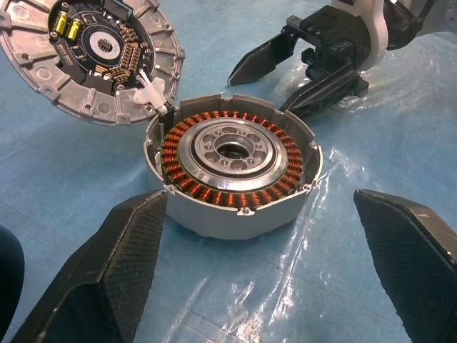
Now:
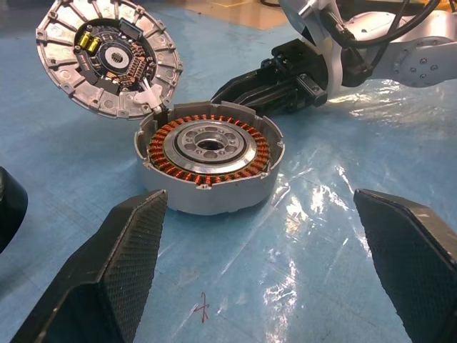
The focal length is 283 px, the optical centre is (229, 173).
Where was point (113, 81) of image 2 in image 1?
[104, 76]
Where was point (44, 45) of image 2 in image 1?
[9, 34]
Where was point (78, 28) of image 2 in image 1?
[50, 7]
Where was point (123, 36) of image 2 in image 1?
[109, 16]
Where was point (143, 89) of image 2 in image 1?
[142, 85]
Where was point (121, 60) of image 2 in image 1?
[110, 48]
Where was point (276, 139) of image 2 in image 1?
[306, 138]
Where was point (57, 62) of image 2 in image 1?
[30, 57]
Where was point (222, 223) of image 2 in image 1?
[258, 243]
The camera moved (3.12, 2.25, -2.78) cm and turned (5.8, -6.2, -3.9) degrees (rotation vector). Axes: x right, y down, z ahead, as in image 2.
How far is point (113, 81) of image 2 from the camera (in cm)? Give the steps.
In image 1: (104, 76)
Lens distortion: small
Corrected for the turn = (104, 76) rotated by (-5.8, 6.2, 3.9) degrees = (147, 103)
Shift in x = 147 - 113 = 34 px
Pixels from centre = 147 - 229 = -82 px
Depth = (focal length × move right - pixels from centre × move ahead) / shift = (283 × 3.12 - (-82) × (-2.78)) / 34 = (882.96 - 227.96) / 34 = 655 / 34 = 19.3 cm
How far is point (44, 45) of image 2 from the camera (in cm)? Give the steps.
In image 1: (9, 34)
Lens distortion: small
Corrected for the turn = (9, 34) rotated by (-5.8, 6.2, 3.9) degrees = (70, 64)
Shift in x = 70 - 44 = 26 px
Pixels from centre = 70 - 229 = -159 px
Depth = (focal length × move right - pixels from centre × move ahead) / shift = (283 × 3.12 - (-159) × (-2.78)) / 26 = (882.96 - 442.02) / 26 = 440.94 / 26 = 17.0 cm
